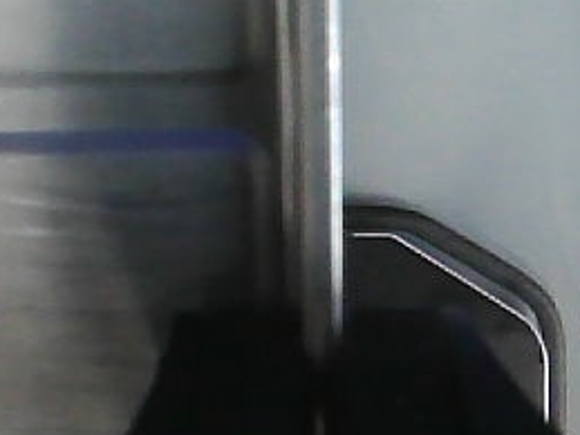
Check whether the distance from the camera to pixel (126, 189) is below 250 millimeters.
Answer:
yep
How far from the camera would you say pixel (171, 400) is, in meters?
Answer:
0.100 meters
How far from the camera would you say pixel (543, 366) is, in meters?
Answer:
1.096 meters
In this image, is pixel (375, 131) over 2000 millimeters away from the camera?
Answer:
nope
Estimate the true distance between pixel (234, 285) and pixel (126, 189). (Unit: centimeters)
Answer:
1.6 centimeters
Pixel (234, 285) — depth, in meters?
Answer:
0.127 meters
